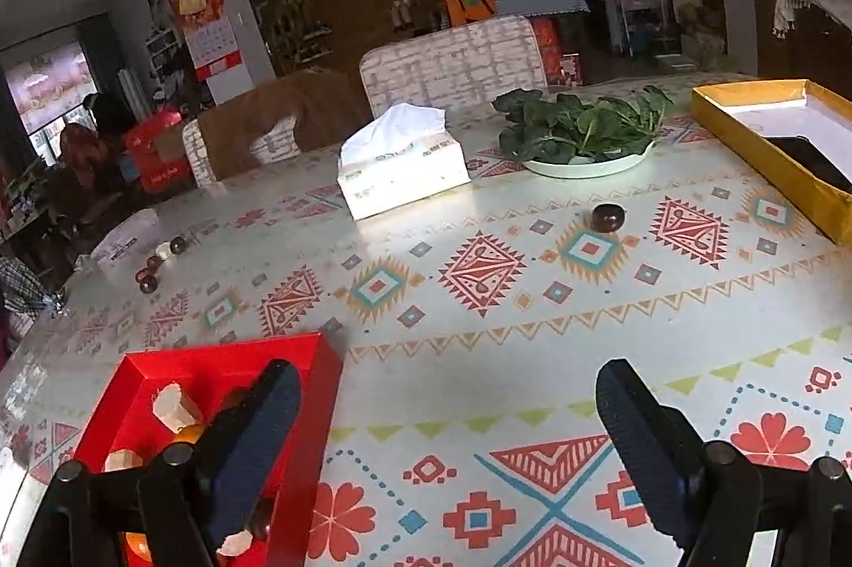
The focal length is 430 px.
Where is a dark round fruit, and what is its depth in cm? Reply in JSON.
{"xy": [608, 219], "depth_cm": 33.9}
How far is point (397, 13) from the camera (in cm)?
322.3
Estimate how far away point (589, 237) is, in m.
0.35
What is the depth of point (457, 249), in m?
0.39
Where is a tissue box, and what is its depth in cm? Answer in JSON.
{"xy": [426, 168], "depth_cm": 46.1}
